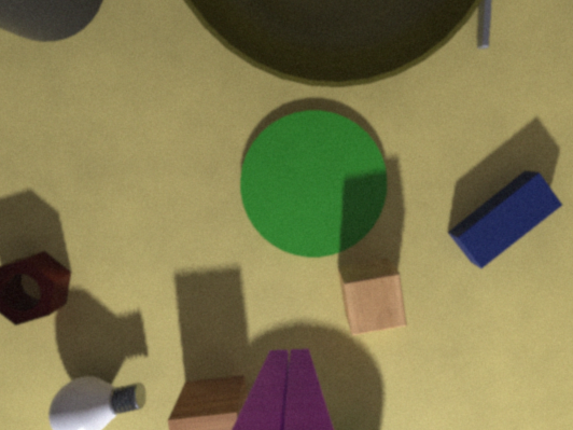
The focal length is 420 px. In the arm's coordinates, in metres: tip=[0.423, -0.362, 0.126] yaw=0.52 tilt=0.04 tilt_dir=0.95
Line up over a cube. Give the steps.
Cube: at (372, 296)
Where the gripper would land: (291, 268)
Error right in the picture ≈ 0.049 m
Error up in the picture ≈ -0.009 m
Picture right, in the arm's axes = (cos(yaw), sin(yaw)) = (cos(0.52), sin(0.52)) = (0.868, 0.497)
Picture up, in the arm's axes = (-sin(yaw), cos(yaw)) = (-0.497, 0.868)
Move = error right × picture right + error up × picture up = 0.049 × (0.868, 0.497) + (-0.009) × (-0.497, 0.868) = (0.047, 0.017) m
New position = tip + move = (0.423, -0.362) + (0.047, 0.017) = (0.470, -0.345) m
Distance to move = √(0.047² + 0.017²) = 0.050 m
Lined up already (within 0.02 m)? 0.050 ≥ 0.02, so no
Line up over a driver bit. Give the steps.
Driver bit: at (485, 22)
Where the gripper would land: (291, 268)
Error right in the picture ≈ 0.128 m
Error up in the picture ≈ 0.154 m
Picture right, in the arm's axes = (cos(yaw), sin(yaw)) = (cos(0.52), sin(0.52)) = (0.868, 0.497)
Picture up, in the arm's axes = (-sin(yaw), cos(yaw)) = (-0.497, 0.868)
Move = error right × picture right + error up × picture up = 0.128 × (0.868, 0.497) + 0.154 × (-0.497, 0.868) = (0.035, 0.197) m
New position = tip + move = (0.423, -0.362) + (0.035, 0.197) = (0.458, -0.165) m
Distance to move = √(0.035² + 0.197²) = 0.200 m
Lined up already (within 0.02 m)? 0.200 ≥ 0.02, so no
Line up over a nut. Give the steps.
Nut: at (15, 295)
Where the gripper would land: (291, 268)
Error right in the picture ≈ -0.179 m
Error up in the picture ≈ -0.005 m
Picture right, in the arm's axes = (cos(yaw), sin(yaw)) = (cos(0.52), sin(0.52)) = (0.868, 0.497)
Picture up, in the arm's axes = (-sin(yaw), cos(yaw)) = (-0.497, 0.868)
Move = error right × picture right + error up × picture up = -0.179 × (0.868, 0.497) + (-0.005) × (-0.497, 0.868) = (-0.153, -0.093) m
New position = tip + move = (0.423, -0.362) + (-0.153, -0.093) = (0.270, -0.455) m
Distance to move = √((-0.153)² + (-0.093)²) = 0.179 m
Lined up already (within 0.02 m)? 0.179 ≥ 0.02, so no
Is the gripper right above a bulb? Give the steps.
Bulb: at (92, 405)
Where the gripper would land: (291, 268)
Error right in the picture ≈ -0.129 m
Error up in the picture ≈ -0.072 m
Picture right, in the arm's axes = (cos(yaw), sin(yaw)) = (cos(0.52), sin(0.52)) = (0.868, 0.497)
Picture up, in the arm's axes = (-sin(yaw), cos(yaw)) = (-0.497, 0.868)
Move = error right × picture right + error up × picture up = -0.129 × (0.868, 0.497) + (-0.072) × (-0.497, 0.868) = (-0.076, -0.127) m
New position = tip + move = (0.423, -0.362) + (-0.076, -0.127) = (0.347, -0.489) m
Distance to move = √((-0.076)² + (-0.127)²) = 0.148 m
Lined up (within 0.02 m)? 0.148 ≥ 0.02, so no
